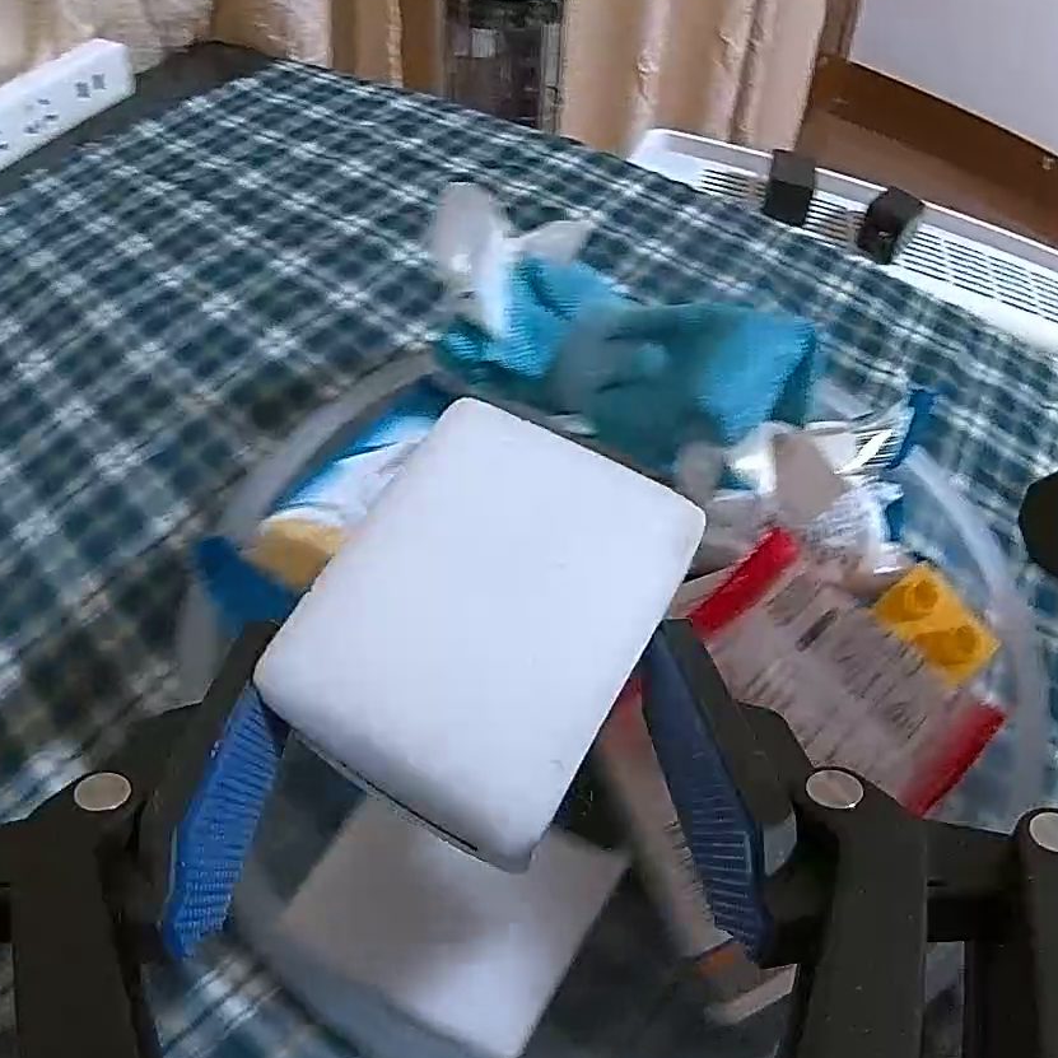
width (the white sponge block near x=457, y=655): 1.7 inches.
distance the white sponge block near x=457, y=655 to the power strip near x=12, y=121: 19.3 inches.
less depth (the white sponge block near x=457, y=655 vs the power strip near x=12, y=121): The white sponge block.
